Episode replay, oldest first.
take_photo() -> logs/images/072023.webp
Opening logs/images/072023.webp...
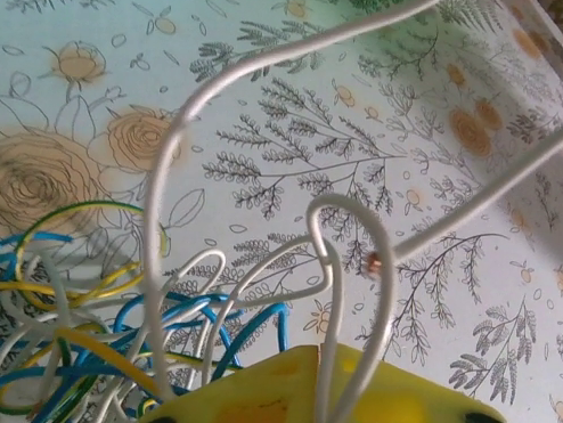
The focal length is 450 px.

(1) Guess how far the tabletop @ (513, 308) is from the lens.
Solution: Roughly 23.4 cm.
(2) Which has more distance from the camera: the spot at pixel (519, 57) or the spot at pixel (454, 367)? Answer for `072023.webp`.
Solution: The spot at pixel (519, 57) is more distant.
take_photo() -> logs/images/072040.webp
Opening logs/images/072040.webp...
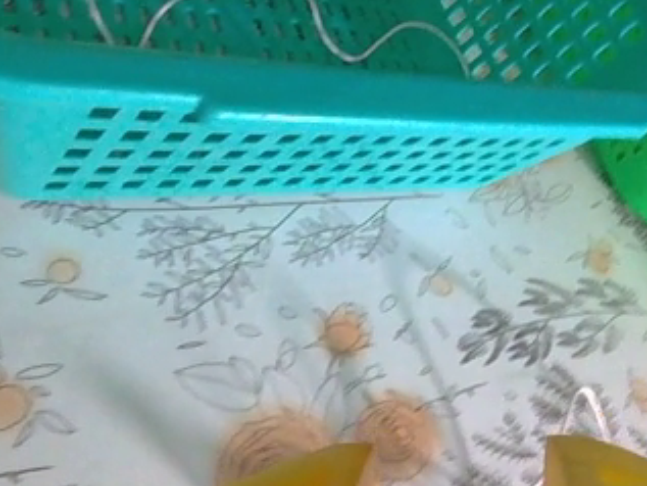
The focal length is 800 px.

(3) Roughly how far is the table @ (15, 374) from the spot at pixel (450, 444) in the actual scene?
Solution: Somewhere around 13.5 cm.
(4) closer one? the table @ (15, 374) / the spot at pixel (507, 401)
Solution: The table @ (15, 374) is closer.
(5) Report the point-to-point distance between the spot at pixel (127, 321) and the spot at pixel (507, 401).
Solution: 13.5 cm or so.
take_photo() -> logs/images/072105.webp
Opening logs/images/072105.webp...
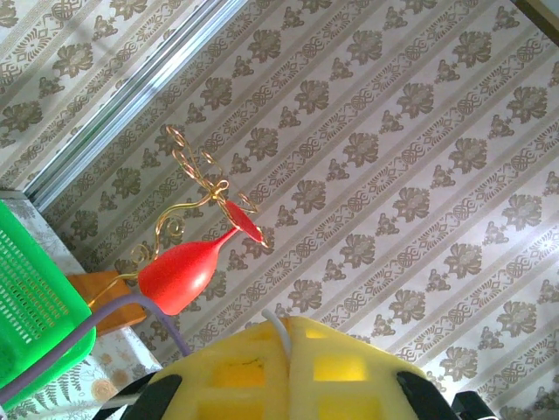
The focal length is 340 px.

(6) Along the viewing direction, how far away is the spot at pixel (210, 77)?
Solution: Looks like 69.1 cm.
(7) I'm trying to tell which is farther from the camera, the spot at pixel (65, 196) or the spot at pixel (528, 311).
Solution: The spot at pixel (65, 196).
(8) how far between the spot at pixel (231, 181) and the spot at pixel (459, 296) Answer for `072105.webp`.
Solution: Around 49.2 cm, point to point.
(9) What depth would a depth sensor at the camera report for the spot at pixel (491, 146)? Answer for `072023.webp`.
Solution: Estimated at 30.2 cm.
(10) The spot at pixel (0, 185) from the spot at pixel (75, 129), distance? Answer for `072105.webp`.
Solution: Roughly 17.8 cm in a straight line.
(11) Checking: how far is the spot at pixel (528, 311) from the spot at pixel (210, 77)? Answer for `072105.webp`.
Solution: Close to 75.5 cm.
